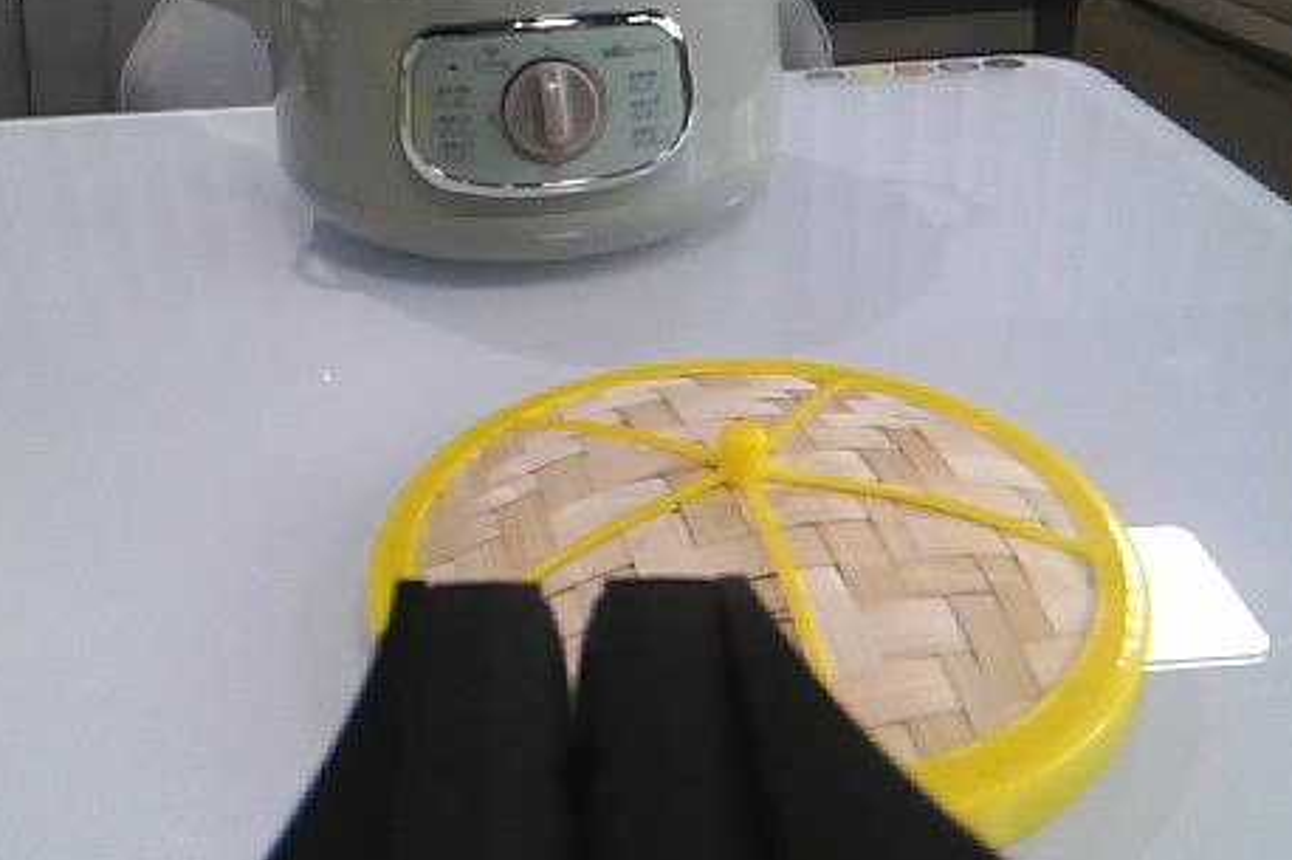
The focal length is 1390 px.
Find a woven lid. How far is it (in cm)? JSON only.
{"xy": [853, 539], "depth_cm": 37.3}
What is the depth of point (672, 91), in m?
0.574
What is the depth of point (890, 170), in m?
0.720
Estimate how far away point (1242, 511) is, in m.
0.438
